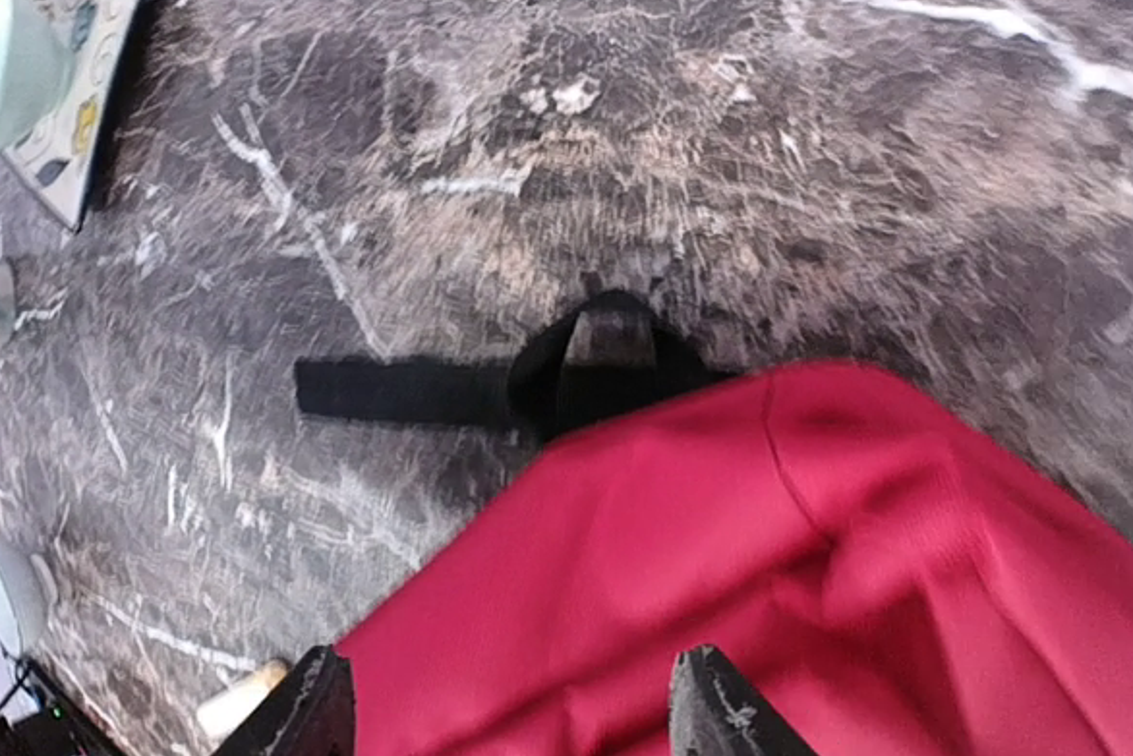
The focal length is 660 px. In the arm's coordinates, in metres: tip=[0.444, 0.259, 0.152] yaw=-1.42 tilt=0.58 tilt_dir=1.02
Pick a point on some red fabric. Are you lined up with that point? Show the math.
Red fabric: at (929, 608)
Going straight down, the gripper lands at: (648, 525)
Offset right in the image ≈ 0.071 m
Offset up in the image ≈ -0.007 m
Image right, in the arm's axes = (cos(yaw), sin(yaw)) = (cos(-1.42), sin(-1.42)) = (0.150, -0.989)
Image up, in the arm's axes = (-sin(yaw), cos(yaw)) = (0.989, 0.150)
Move = offset right × image right + offset up × image up = 0.071 × (0.150, -0.989) + (-0.007) × (0.989, 0.150) = (0.004, -0.071) m
Goal = tip + move = (0.444, 0.259) + (0.004, -0.071) = (0.448, 0.188) m
Length of the move = √(0.004² + (-0.071)²) = 0.071 m
Lined up (within 0.02 m)? 0.071 ≥ 0.02, so no
